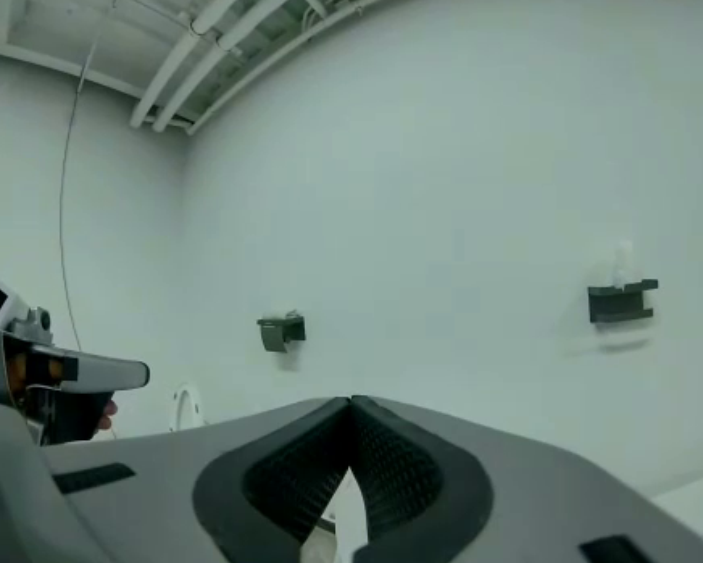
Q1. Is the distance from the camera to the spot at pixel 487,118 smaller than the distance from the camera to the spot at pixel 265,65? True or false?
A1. True

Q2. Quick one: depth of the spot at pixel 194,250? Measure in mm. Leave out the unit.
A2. 1450

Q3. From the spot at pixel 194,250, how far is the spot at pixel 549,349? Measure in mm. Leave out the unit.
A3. 1863

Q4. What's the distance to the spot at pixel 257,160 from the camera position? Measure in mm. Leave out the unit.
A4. 1148

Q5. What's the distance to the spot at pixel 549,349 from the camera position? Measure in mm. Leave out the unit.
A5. 560

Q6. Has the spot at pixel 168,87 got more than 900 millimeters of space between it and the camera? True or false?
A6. True

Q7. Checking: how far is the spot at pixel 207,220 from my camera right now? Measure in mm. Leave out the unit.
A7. 1372

